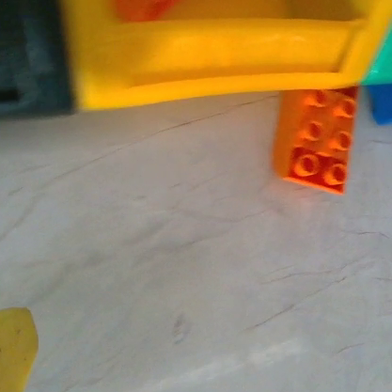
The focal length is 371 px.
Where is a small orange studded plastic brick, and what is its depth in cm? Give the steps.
Position in the image: (318, 139)
Edges: (277, 129), (352, 141)
Size in pixels = √((352 − 277)² + (141 − 129)²) = 76 px
Physical size ≈ 3.5 cm
Distance from the camera = focal length × physical size / size in pixels = 371 × 3.5 / 76 = 17.1 cm
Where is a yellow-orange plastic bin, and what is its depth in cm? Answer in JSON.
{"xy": [219, 50], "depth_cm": 12.9}
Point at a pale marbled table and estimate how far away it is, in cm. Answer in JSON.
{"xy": [153, 271], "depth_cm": 15.8}
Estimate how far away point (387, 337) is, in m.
0.195
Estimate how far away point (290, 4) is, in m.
0.187
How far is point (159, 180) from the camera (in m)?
0.162
